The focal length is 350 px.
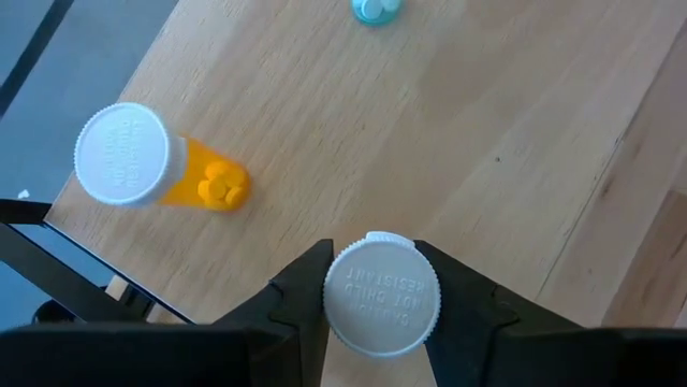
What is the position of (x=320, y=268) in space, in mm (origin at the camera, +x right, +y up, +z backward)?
(-6, -17, -83)

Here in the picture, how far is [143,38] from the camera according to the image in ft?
4.109

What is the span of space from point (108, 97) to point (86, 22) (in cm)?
31.1

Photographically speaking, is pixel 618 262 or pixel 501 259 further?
pixel 618 262

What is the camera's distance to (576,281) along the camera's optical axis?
0.876 feet

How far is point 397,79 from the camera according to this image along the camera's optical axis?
14.3cm

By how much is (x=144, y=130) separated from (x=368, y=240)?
6.2 cm

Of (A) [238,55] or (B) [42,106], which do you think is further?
(B) [42,106]

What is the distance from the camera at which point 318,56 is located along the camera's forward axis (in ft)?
0.482

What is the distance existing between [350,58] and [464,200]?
75mm

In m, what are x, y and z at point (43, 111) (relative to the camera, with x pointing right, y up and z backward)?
(-1.116, 0.314, -1.269)

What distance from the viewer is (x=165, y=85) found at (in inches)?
6.02

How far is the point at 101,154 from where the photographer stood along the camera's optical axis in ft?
0.286

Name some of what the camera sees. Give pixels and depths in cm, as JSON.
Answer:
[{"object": "orange bottle", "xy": [130, 160], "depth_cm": 8.7}]

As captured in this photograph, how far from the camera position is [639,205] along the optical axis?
0.878ft

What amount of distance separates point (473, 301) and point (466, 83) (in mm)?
101

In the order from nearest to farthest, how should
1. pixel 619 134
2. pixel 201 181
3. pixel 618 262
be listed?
pixel 201 181 < pixel 619 134 < pixel 618 262

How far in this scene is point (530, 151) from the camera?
13.5 centimetres
